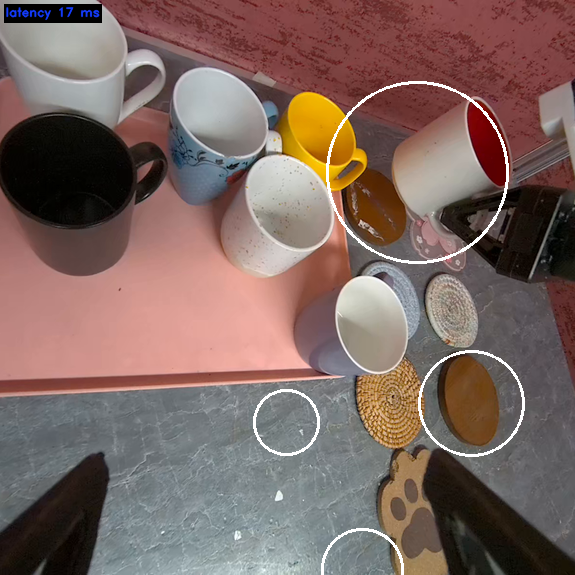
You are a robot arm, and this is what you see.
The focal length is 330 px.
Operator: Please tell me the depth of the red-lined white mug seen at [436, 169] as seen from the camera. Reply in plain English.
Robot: I'd say 30.5 cm.
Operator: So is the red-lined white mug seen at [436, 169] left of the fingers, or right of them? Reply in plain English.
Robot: Right, I think.
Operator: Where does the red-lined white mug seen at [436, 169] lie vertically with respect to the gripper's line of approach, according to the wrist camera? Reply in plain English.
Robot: Jog 4.2 cm up.
